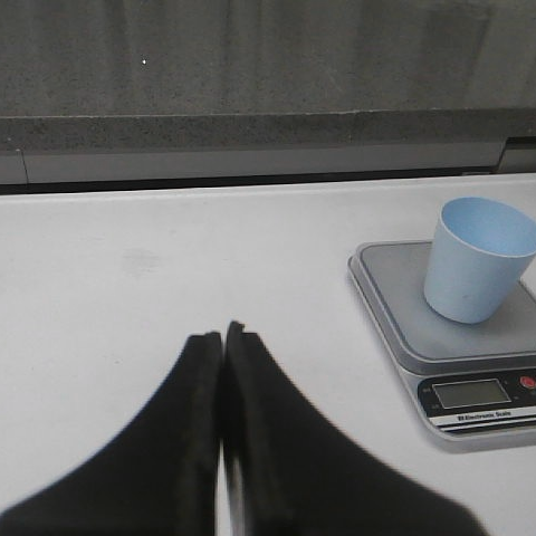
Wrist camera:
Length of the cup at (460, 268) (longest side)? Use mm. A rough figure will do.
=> 100 millimeters.
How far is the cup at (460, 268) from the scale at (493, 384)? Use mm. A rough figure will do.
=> 94 millimeters.
